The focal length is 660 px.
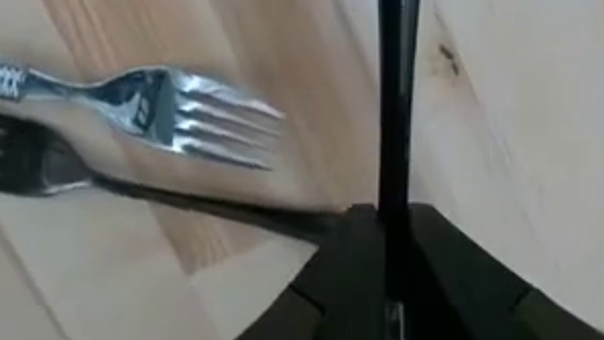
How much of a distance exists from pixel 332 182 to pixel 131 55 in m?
0.072

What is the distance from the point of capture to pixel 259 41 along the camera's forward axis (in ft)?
0.639

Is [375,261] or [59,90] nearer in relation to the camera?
[375,261]

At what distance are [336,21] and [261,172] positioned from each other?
0.168 feet

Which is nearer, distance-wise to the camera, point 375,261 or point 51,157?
point 375,261

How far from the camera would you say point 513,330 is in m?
0.066

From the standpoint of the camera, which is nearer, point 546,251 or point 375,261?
point 375,261

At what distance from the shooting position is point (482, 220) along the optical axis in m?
0.211

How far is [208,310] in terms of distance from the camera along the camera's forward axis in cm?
21.5

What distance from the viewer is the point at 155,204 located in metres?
0.205

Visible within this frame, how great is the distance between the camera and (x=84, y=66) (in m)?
0.193

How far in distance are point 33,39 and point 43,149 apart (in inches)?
1.27

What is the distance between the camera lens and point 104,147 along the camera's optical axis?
19.9 centimetres

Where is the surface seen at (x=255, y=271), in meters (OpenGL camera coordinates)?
(-0.015, -0.032, -0.212)

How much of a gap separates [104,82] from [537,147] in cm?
13.4

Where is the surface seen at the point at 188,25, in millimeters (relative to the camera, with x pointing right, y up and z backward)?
(-33, 43, -192)

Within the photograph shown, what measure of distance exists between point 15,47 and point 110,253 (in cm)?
6.8

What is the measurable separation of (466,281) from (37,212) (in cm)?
16.0

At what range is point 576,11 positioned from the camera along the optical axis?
19.6cm

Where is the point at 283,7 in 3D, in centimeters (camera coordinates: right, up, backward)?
(-0.5, 4.8, -19.3)

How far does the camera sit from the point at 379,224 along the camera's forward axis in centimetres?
9.6
